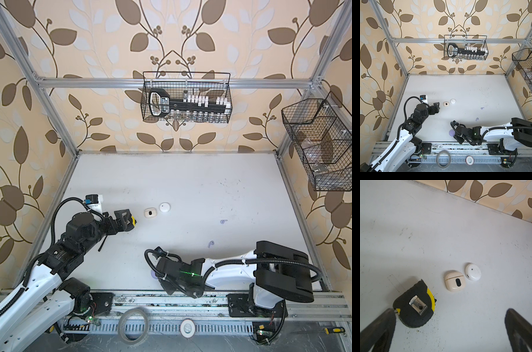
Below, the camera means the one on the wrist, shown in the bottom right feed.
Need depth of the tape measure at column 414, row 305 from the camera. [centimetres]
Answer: 21.2 cm.
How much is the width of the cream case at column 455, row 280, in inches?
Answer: 2.1 in.
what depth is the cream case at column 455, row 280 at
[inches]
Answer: 11.2 in.
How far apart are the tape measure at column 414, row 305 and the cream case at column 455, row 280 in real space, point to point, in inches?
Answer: 4.3 in.
